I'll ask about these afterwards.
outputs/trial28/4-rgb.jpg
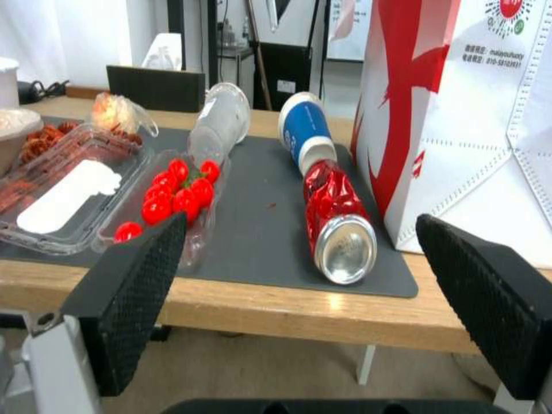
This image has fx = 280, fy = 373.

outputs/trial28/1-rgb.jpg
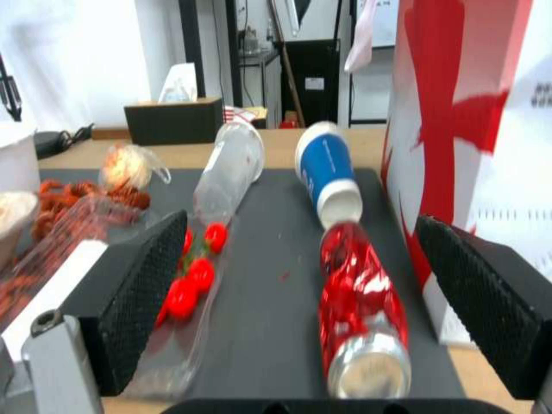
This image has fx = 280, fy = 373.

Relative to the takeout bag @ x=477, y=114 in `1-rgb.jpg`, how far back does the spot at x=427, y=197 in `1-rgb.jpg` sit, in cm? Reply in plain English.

Taking the takeout bag @ x=477, y=114 in `1-rgb.jpg` as the reference, the spot at x=427, y=197 in `1-rgb.jpg` is farther away by 7.1 centimeters.

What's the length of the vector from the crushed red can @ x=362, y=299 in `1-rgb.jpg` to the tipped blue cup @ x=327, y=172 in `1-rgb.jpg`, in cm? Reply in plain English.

Straight-line distance, the crushed red can @ x=362, y=299 in `1-rgb.jpg` to the tipped blue cup @ x=327, y=172 in `1-rgb.jpg`: 17.8 centimeters.

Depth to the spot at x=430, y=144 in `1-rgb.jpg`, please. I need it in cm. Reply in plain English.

The depth of the spot at x=430, y=144 in `1-rgb.jpg` is 25.0 centimeters.

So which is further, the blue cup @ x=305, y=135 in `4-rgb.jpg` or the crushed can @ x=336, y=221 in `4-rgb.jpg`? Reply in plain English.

Seen from the camera, of the blue cup @ x=305, y=135 in `4-rgb.jpg` and the crushed can @ x=336, y=221 in `4-rgb.jpg` the further one is the blue cup.

